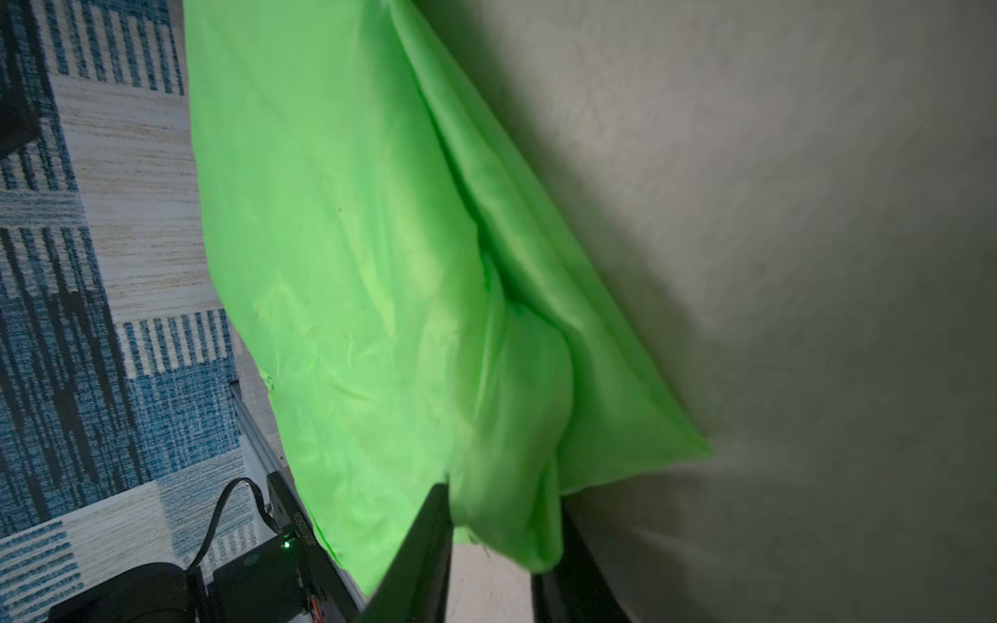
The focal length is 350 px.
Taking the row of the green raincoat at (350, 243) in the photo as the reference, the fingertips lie below it.
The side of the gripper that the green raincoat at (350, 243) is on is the left.
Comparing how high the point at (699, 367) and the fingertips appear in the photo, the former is higher.
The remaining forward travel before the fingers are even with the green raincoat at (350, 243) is 3 cm.
